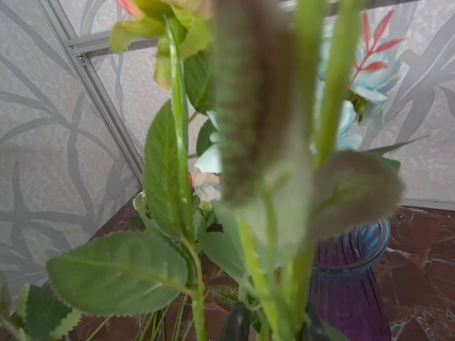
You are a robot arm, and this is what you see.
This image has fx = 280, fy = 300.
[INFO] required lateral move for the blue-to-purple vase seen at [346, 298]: right
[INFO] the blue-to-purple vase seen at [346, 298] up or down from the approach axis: down
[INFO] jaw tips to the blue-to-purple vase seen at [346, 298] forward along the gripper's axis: 5.0 inches
